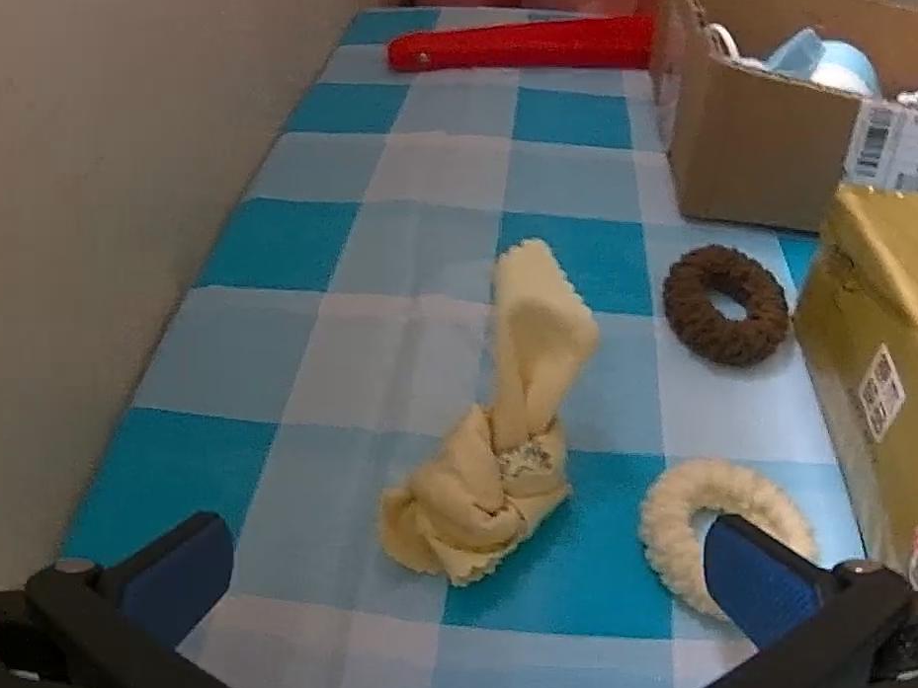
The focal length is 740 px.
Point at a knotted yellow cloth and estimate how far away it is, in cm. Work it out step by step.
Position in the image: (496, 474)
Edge pixels: (436, 573), (574, 291)
Apparent span = sqrt((574 - 436)^2 + (573 - 291)^2) = 314 px
Real span: about 7.5 cm
Depth = focal length * real span / apparent span = 740 * 7.5 / 314 = 17.7 cm
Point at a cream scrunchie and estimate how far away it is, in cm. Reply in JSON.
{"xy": [705, 483], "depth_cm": 17.9}
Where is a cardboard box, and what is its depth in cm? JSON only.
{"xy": [760, 148], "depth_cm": 24.6}
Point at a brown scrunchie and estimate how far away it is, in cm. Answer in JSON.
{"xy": [715, 268], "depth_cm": 23.7}
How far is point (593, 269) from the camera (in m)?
0.258
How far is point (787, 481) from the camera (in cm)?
19.2
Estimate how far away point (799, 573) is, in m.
0.104
